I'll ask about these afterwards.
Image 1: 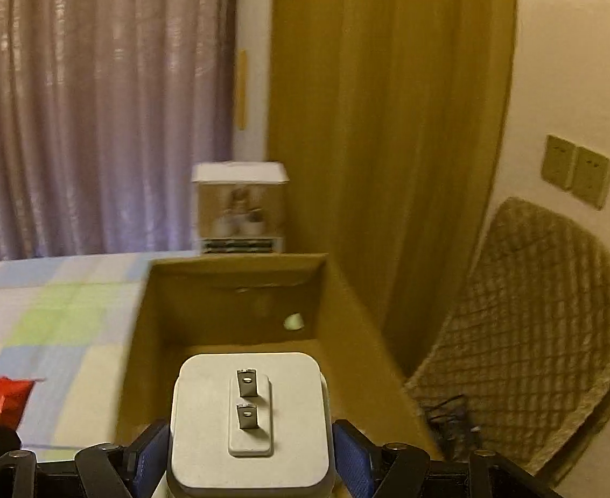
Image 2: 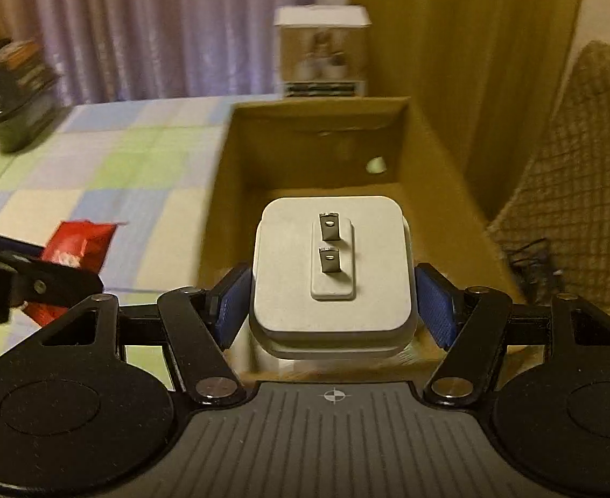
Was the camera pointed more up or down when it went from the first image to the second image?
down
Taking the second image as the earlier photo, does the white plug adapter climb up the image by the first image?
no
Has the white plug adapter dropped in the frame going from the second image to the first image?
yes
